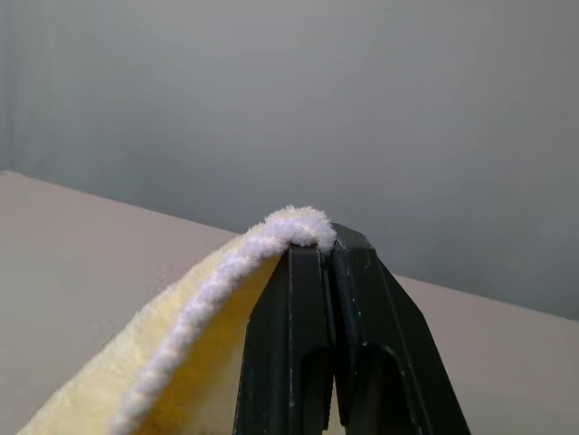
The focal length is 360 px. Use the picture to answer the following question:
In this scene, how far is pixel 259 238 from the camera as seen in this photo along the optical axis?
0.084 m

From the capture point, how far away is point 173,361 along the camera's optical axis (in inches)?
3.05

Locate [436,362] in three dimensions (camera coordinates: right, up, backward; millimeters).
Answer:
(26, -25, -60)

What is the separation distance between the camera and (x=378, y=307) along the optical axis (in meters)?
0.065

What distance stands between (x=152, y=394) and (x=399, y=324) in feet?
0.197

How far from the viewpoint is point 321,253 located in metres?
0.083

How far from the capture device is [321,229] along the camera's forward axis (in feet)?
0.275

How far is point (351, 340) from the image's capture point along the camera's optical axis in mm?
62

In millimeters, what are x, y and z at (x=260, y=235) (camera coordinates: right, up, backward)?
(-6, -4, -85)

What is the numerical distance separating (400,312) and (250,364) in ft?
0.094

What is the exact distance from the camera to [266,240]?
0.083 metres

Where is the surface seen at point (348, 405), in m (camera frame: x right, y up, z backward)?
(0.012, -0.035, -0.066)

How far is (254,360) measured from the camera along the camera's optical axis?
0.060 meters

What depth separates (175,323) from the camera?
8.3 centimetres

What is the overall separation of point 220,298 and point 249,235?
17 mm

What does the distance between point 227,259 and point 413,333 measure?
0.043 meters
